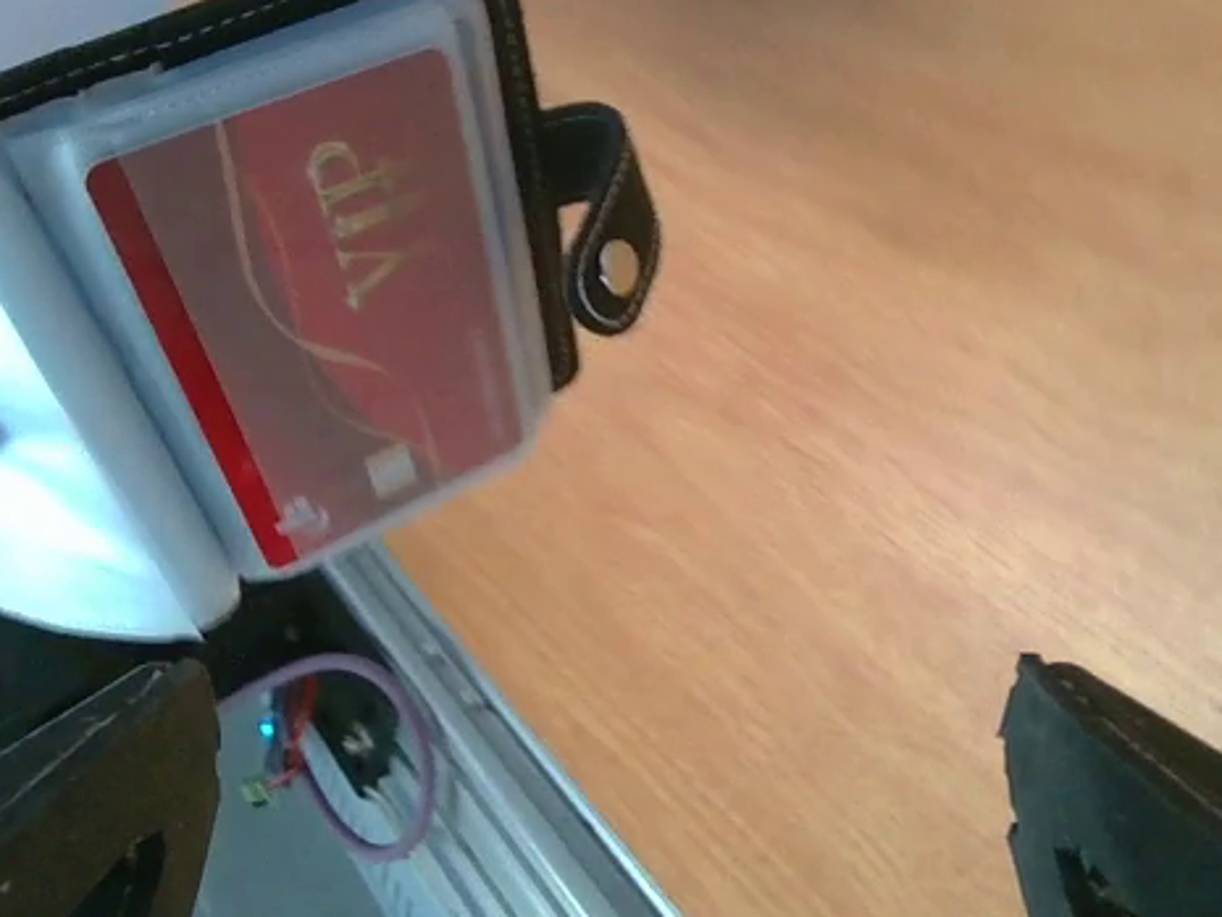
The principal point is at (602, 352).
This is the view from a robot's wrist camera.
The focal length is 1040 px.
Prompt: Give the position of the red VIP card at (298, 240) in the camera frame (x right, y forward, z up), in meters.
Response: (-0.043, 0.145, 0.016)

